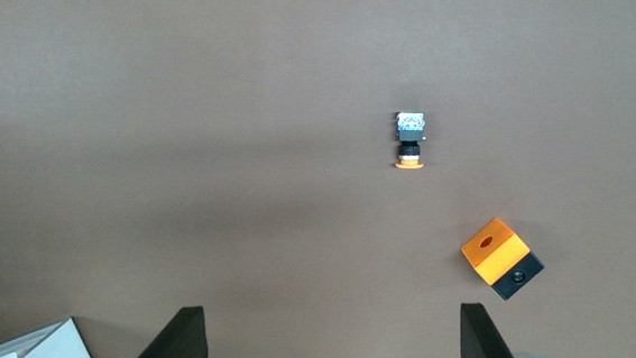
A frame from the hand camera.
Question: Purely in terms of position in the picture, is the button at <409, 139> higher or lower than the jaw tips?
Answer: higher

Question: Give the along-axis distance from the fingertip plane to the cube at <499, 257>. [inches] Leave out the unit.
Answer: 15.2

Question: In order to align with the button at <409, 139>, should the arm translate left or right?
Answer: right

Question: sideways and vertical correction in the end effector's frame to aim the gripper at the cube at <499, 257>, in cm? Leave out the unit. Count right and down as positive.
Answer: +19.4, +12.0

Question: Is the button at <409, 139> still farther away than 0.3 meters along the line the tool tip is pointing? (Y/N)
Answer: Y

